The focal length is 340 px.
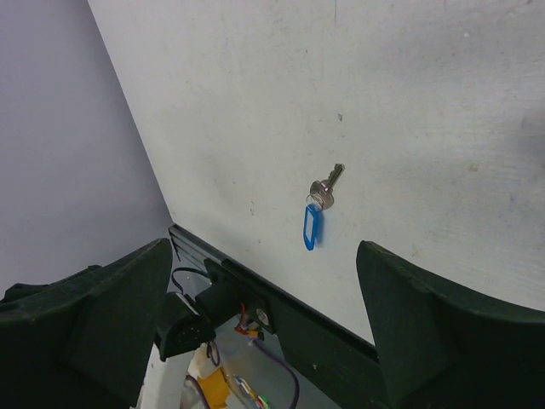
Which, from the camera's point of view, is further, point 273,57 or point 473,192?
point 273,57

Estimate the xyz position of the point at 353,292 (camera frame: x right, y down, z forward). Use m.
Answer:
(0.077, 0.083, 0.311)

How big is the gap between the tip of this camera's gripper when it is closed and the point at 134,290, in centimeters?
6.0

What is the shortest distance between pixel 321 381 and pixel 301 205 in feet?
0.90

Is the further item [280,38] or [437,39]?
[280,38]

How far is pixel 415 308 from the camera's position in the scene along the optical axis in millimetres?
92

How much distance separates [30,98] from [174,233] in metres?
0.37

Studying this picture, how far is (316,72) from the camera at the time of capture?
0.782 feet

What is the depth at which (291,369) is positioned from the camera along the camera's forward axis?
20.96 inches

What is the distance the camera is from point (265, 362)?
62.5 centimetres

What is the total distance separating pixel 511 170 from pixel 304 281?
25.1cm

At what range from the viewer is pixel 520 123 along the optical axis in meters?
0.15

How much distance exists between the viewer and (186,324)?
477mm

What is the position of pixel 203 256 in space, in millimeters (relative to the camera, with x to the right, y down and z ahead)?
(-131, 105, 656)

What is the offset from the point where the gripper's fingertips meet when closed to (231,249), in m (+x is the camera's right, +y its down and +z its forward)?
(-0.058, 0.052, 0.371)

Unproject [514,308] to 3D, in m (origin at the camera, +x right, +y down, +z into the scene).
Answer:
(0.056, 0.024, 0.076)

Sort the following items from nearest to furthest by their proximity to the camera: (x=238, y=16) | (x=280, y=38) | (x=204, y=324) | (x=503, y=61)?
1. (x=503, y=61)
2. (x=280, y=38)
3. (x=238, y=16)
4. (x=204, y=324)

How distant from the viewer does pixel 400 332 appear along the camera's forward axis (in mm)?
101

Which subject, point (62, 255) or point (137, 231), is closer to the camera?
point (62, 255)

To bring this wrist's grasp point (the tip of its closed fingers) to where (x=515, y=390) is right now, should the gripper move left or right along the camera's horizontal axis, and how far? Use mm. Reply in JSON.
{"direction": "right", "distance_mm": 47}

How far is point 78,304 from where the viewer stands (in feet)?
0.25

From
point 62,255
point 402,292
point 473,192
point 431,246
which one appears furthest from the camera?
point 62,255

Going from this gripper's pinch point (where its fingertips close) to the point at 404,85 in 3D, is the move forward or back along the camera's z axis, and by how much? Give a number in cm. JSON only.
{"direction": "forward", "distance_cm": 4.1}

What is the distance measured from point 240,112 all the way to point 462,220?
227 millimetres

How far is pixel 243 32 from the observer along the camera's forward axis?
0.28 metres

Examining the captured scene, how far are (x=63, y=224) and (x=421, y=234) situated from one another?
660 mm

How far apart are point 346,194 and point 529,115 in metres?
0.13
